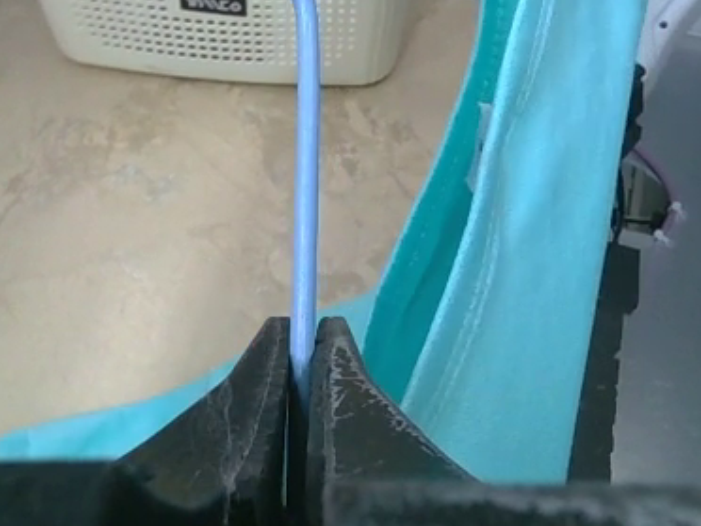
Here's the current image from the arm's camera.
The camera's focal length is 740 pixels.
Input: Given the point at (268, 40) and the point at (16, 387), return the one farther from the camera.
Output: The point at (268, 40)
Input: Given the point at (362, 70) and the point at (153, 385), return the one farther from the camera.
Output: The point at (362, 70)
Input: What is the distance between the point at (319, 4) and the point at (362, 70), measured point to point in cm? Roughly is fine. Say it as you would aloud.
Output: Nine centimetres
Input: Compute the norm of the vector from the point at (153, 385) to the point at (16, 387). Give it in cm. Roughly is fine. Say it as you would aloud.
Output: Ten centimetres
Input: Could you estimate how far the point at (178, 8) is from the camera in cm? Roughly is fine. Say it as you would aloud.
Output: Sixty-two centimetres
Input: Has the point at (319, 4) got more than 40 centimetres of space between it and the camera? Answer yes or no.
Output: Yes
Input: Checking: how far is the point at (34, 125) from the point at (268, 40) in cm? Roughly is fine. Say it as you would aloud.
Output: Twenty-three centimetres
